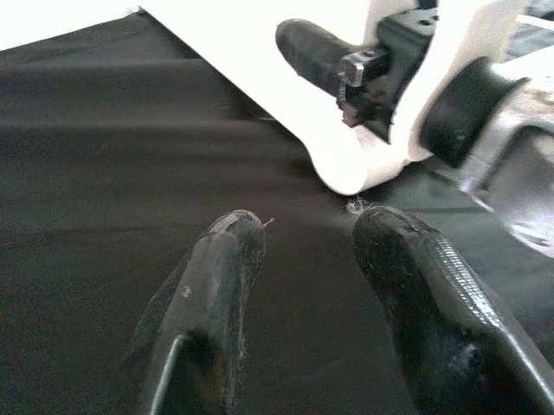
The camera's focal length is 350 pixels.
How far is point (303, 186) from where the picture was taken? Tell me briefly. The distance from the camera to point (303, 186) is 23.6 cm.
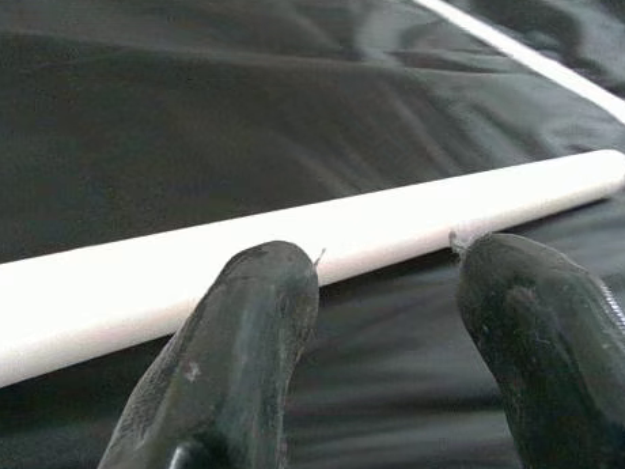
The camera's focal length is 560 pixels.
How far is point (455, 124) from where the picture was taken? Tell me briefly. The distance from the camera to point (455, 124) is 36.0 cm.
